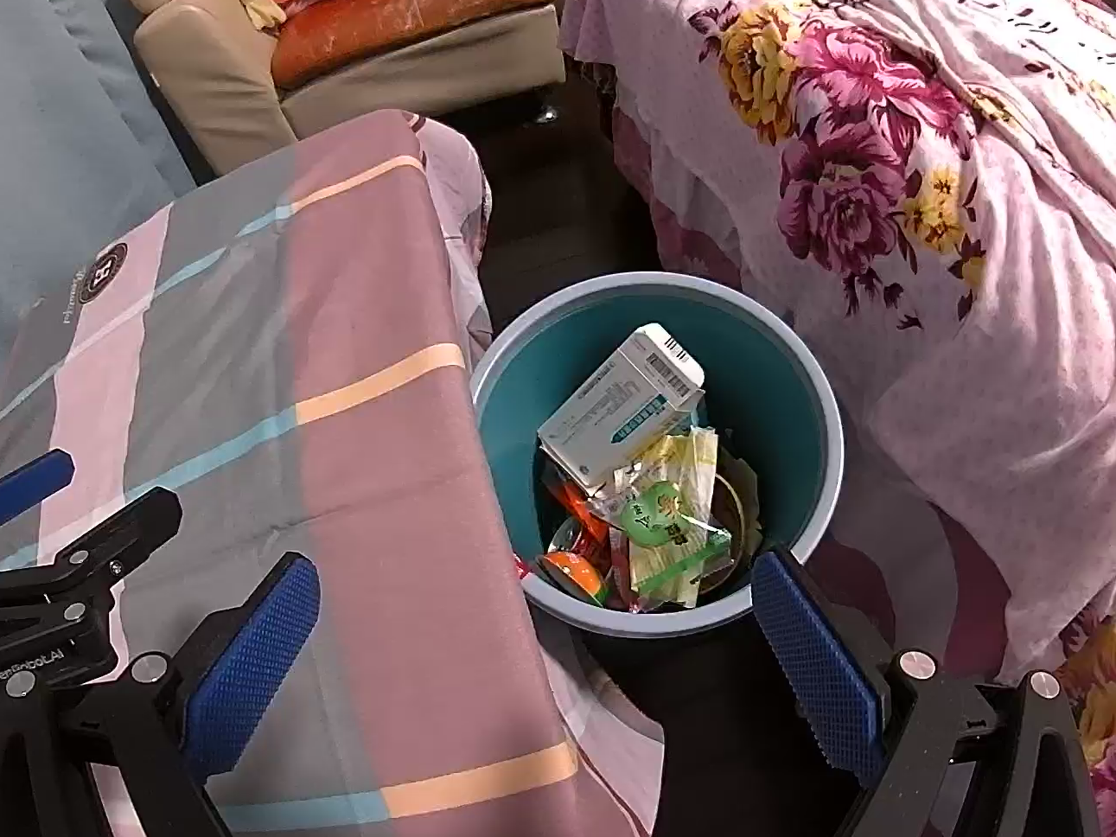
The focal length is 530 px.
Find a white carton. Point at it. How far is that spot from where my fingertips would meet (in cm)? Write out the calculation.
Where the fingertips would meet: at (539, 554), depth ≈ 12.9 cm
White carton: at (621, 404), depth ≈ 38.2 cm
Ahead = object depth - fingertip depth = 38.2 - 12.9 = 25.3 cm
Right of the fingertips ≈ 6.1 cm
Down from the fingertips ≈ -3.9 cm
Distance = √(ahead² + right² + down²) = √(25.3² + 6.1² + (-3.9)²) = 26.3 cm
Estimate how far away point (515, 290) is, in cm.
104.0
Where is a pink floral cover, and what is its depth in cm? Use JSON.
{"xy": [977, 239], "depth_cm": 19.9}
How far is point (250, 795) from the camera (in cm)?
18.2
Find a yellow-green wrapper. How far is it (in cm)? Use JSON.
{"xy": [666, 532], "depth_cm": 34.5}
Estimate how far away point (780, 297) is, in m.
0.397
